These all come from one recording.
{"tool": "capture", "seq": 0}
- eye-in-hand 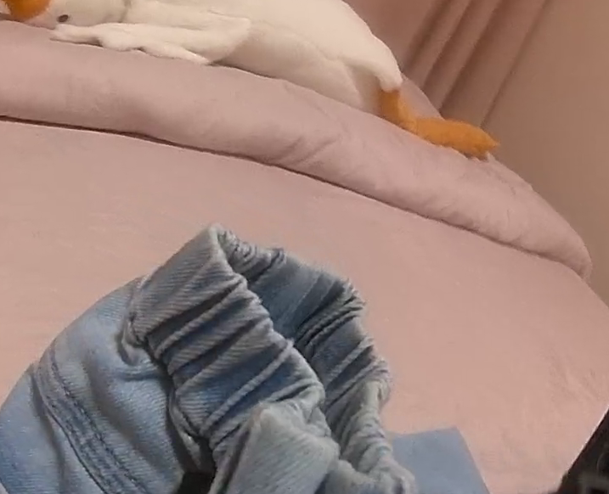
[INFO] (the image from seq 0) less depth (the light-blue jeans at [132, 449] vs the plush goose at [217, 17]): The light-blue jeans
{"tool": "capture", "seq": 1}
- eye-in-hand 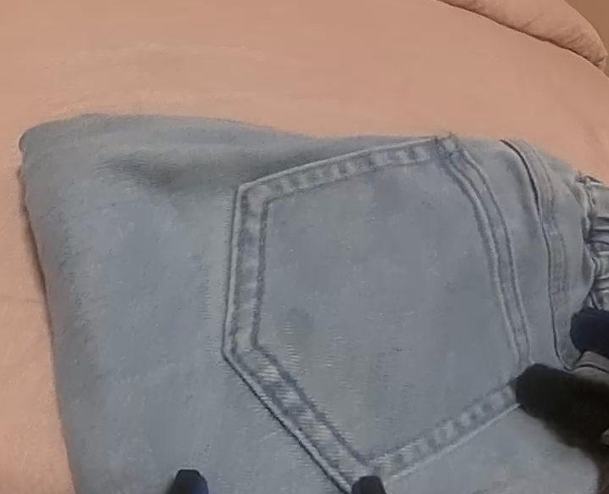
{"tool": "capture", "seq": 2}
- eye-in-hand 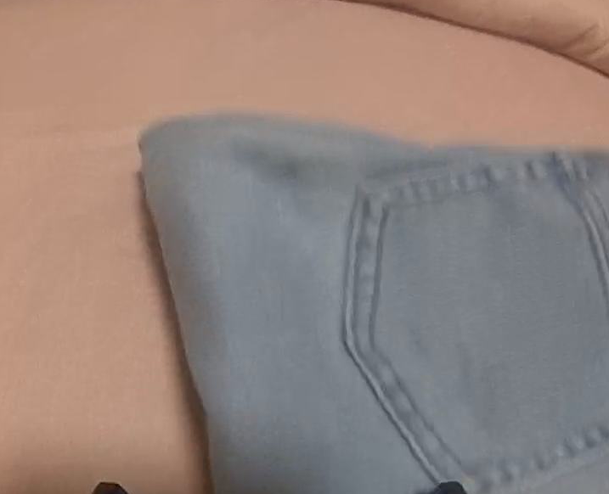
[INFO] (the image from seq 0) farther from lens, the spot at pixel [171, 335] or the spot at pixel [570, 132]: The spot at pixel [570, 132]
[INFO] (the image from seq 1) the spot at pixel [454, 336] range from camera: 0.142 metres
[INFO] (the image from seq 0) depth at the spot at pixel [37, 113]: 0.459 metres
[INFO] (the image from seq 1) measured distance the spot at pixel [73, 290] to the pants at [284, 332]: 0.054 metres
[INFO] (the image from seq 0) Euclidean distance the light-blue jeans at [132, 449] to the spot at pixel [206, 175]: 0.422 metres
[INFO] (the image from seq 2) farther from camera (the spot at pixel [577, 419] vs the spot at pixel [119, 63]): The spot at pixel [119, 63]
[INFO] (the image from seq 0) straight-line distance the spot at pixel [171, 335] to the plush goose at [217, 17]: 0.655 metres
